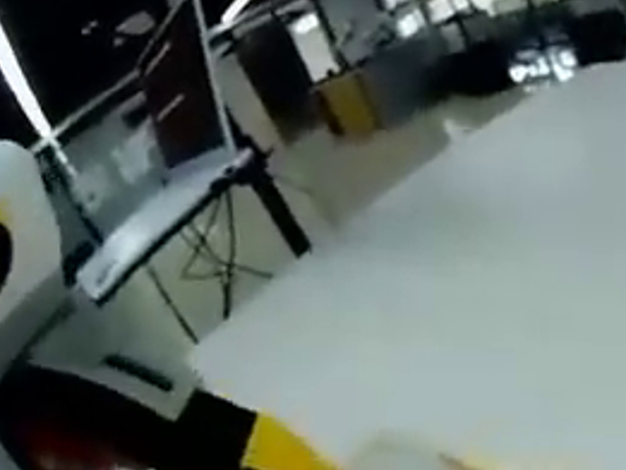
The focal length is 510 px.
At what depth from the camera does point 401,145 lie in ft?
14.00

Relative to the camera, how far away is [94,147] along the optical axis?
4.80m

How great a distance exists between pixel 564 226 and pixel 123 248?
562 mm

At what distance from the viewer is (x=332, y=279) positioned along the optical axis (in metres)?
0.55

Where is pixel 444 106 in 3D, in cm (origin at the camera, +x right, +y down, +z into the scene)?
(120.1, -128.9, 480.5)

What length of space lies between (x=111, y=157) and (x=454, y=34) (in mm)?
3530

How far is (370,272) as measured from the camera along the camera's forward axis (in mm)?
510

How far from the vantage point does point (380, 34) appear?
525.0 cm

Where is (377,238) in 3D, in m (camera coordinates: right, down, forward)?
(0.074, 0.004, 0.581)

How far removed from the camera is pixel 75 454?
15.5 centimetres

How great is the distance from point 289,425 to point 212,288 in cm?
69.4

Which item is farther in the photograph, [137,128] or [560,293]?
[137,128]

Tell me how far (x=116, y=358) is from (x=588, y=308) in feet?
0.91

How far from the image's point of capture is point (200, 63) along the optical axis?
0.63 m

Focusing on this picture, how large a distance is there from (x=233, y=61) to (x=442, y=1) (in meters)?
2.19

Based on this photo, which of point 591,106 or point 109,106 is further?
point 109,106

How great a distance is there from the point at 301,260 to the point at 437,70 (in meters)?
4.65

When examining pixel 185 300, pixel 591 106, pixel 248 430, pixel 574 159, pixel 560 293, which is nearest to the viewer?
pixel 248 430

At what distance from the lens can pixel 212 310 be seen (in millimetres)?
1023

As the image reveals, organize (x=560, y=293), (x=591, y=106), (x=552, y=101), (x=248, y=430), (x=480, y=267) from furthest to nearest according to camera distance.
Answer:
(x=552, y=101) > (x=591, y=106) > (x=480, y=267) > (x=560, y=293) > (x=248, y=430)

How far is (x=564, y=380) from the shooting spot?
251 millimetres

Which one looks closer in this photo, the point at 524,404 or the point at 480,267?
the point at 524,404

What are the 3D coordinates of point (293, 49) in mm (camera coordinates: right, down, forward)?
(-331, -2035, 5378)
